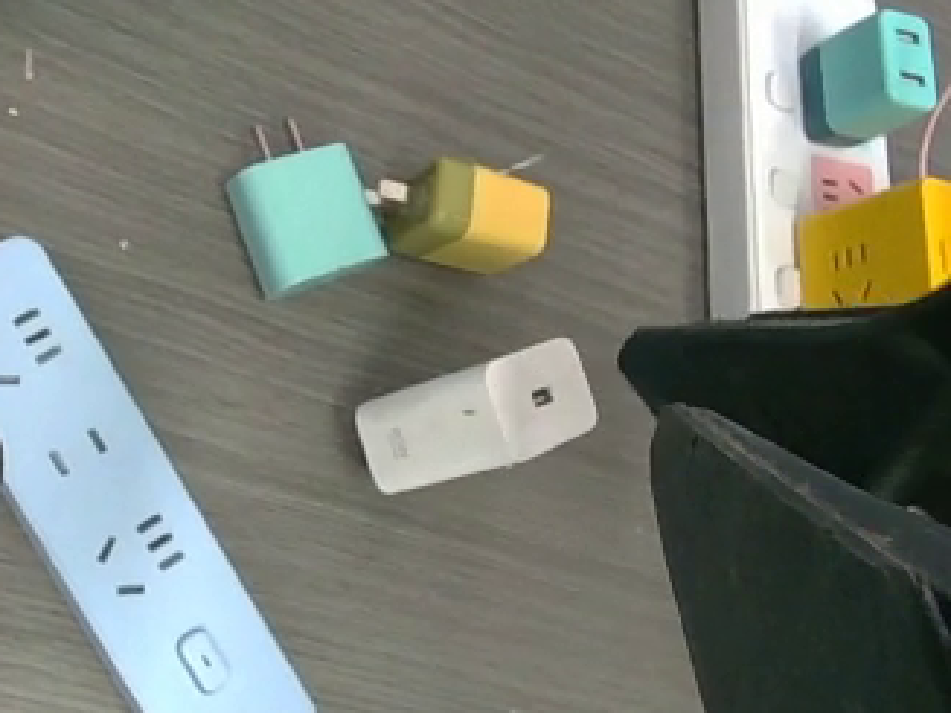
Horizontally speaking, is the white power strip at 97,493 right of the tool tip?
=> No
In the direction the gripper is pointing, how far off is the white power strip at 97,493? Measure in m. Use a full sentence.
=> The fingertips would come level with the white power strip at 97,493 after a forward move of 0.086 metres.
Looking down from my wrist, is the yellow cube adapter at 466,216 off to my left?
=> No
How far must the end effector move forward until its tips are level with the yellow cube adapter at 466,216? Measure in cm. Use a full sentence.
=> The along-axis distance from the fingertips to the yellow cube adapter at 466,216 works out to 18.1 centimetres.
